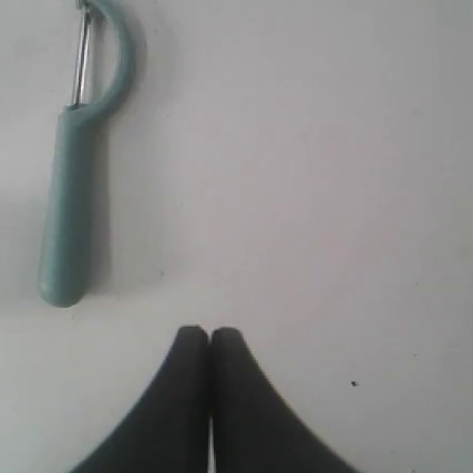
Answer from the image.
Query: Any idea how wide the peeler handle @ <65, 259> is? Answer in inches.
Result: 0.9 inches.
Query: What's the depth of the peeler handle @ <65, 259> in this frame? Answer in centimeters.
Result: 26.9 centimeters.
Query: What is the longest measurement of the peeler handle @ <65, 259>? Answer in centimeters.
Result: 10.2 centimeters.
